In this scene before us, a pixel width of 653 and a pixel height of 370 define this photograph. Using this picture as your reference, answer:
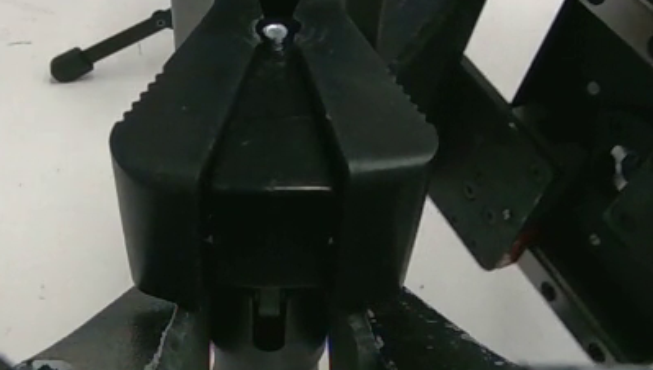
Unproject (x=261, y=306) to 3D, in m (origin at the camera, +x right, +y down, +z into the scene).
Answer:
(-0.010, 0.019, 0.111)

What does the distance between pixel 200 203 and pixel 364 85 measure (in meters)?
0.026

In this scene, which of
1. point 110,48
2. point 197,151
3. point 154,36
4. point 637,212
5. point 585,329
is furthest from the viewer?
point 154,36

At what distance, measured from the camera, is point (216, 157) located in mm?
85

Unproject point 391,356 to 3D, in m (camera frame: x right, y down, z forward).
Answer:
(0.007, 0.019, 0.080)

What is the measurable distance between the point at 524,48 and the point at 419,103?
0.926 feet

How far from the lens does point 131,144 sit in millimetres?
84

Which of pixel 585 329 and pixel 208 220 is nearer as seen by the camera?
pixel 208 220

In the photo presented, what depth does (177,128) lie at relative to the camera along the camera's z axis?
85mm

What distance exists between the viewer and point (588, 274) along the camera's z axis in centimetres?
19.7

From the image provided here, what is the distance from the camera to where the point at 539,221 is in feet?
0.654

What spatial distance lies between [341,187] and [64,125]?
1.054 feet

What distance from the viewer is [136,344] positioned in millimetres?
82

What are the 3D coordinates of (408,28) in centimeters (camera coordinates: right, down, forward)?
(2.1, -4.0, 18.1)

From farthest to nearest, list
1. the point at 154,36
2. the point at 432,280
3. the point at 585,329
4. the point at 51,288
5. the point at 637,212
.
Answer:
the point at 154,36
the point at 432,280
the point at 51,288
the point at 585,329
the point at 637,212

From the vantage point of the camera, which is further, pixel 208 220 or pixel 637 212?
pixel 637 212

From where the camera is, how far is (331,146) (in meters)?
0.086

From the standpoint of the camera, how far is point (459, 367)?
0.076 meters

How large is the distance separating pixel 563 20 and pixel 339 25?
98mm

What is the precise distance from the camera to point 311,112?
0.092 meters

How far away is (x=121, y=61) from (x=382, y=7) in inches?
12.00

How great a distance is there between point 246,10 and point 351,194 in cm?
3.7
